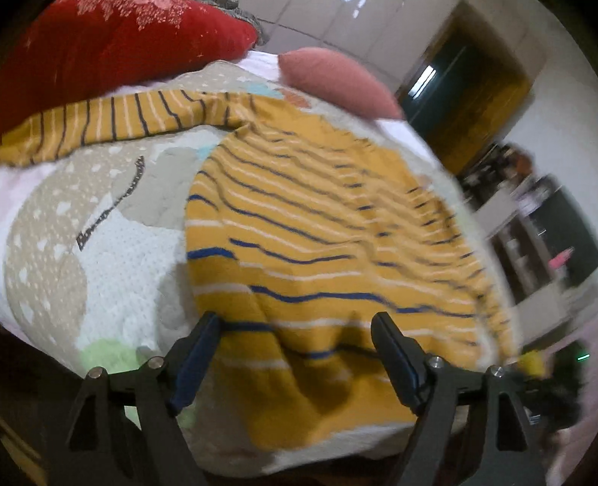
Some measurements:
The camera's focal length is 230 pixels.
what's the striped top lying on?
It's lying on the patterned cover on the bed.
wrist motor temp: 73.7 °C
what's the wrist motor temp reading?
The wrist motor temp reads 73.7 °C.
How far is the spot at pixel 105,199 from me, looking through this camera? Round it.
The spot at pixel 105,199 sits about 5 inches away.
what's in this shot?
A striped long-sleeved top is spread out on a bed with a patterned cover and pillows, with two dark gripper fingers in the foreground.
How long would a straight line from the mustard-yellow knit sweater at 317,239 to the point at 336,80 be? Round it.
I get 22 inches.
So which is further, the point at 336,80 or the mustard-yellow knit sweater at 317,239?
The point at 336,80, by depth.
